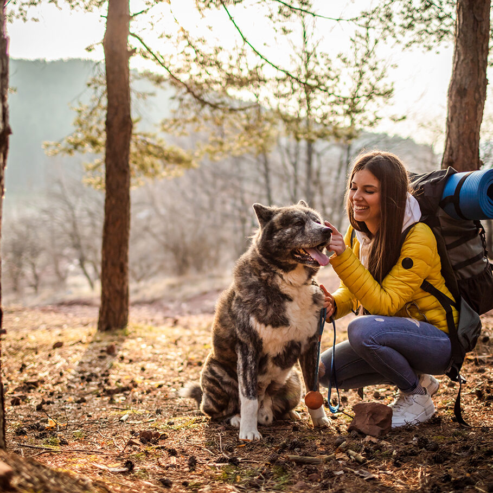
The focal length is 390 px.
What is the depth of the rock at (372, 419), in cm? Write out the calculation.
Edges: (347, 428), (391, 428)
Actual size ≈ 34.5 cm
Size in the image = 391 - 347 = 44 px
Distance = focal length × actual size / size in the image = 390 × 34.5 / 44 = 305.8 cm
